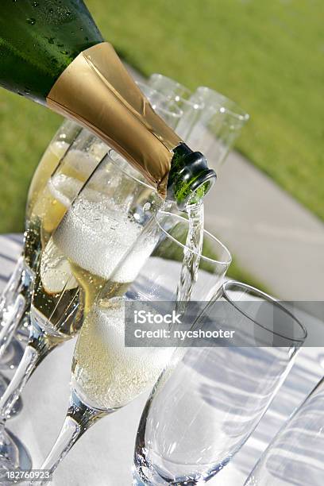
1. How wide does the hand have to open to take the glass stem at pixel [71, 431] (cm)?
From the image, the width of the glass stem at pixel [71, 431] is estimated at 1.2 cm.
2. What distance separates the gold foil bottle wrapper from the camera (cm)?
The gold foil bottle wrapper sits 71.3 cm from the camera.
3. Please report the distance between the lens and the glass stem at pixel [71, 431]. I need it in cm.
Relative to the camera, the glass stem at pixel [71, 431] sits at a depth of 69.5 cm.
